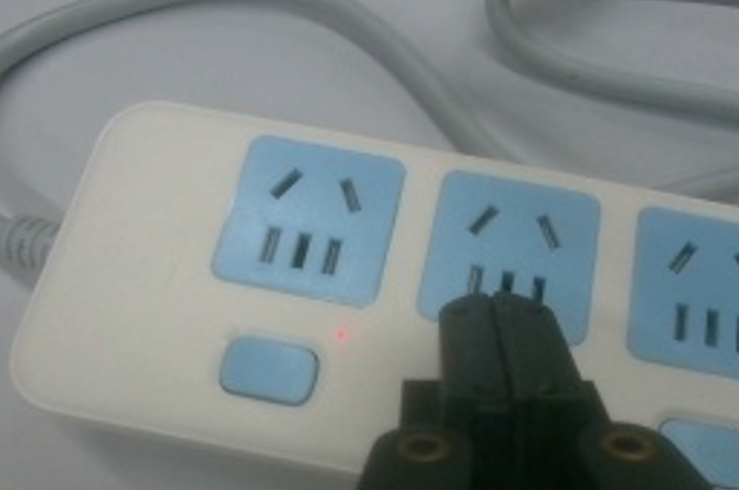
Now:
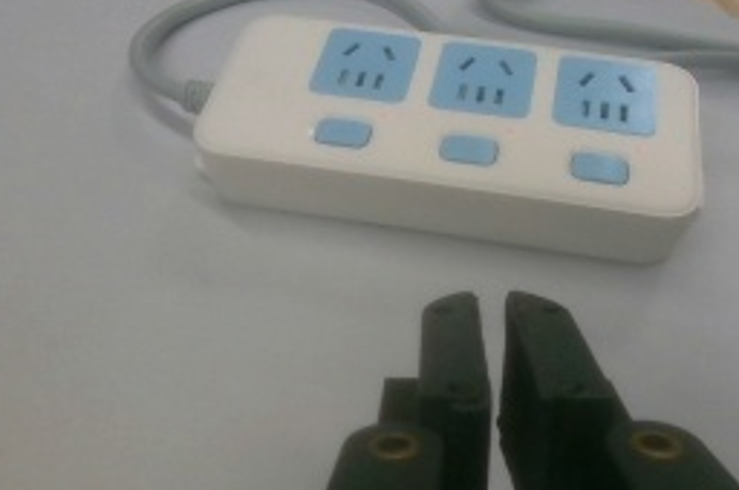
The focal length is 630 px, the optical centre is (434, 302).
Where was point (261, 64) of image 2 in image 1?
[129, 214]
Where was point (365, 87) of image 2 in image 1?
[308, 270]
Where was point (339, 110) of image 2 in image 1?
[263, 321]
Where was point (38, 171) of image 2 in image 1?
out of view
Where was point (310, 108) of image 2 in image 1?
[213, 314]
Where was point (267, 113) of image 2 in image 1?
[137, 325]
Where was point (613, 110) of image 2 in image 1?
[725, 328]
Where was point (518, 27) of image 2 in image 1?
[554, 84]
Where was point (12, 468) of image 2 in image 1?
out of view
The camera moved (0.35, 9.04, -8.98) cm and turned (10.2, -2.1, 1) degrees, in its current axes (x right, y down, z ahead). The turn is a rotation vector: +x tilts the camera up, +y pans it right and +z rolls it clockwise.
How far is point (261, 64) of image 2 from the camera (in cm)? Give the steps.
Same point in image 1: (129, 214)
Lens distortion: small
Corrected for the turn = (129, 214) rotated by (-10.2, 2.1, -1) degrees = (159, 332)
Parallax in y = 332 - 64 = 268 px
Pixels from centre = 332 - 302 = 30 px
Depth = (focal length * move down - pixels from centre * move ahead) / parallax = (630 * 9.04 - 30 * (-8.98)) / 268 = (5695.2 - (-269.4)) / 268 = 5964.6 / 268 = 22.3 cm
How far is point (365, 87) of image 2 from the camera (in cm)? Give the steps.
Same point in image 1: (308, 270)
Lens distortion: small
Corrected for the turn = (308, 270) rotated by (-10.2, 2.1, -1) degrees = (332, 384)
Parallax in y = 384 - 87 = 297 px
Pixels from centre = 384 - 302 = 82 px
Depth = (focal length * move down - pixels from centre * move ahead) / parallax = (630 * 9.04 - 82 * (-8.98)) / 297 = (5695.2 - (-736.36)) / 297 = 6431.56 / 297 = 21.7 cm
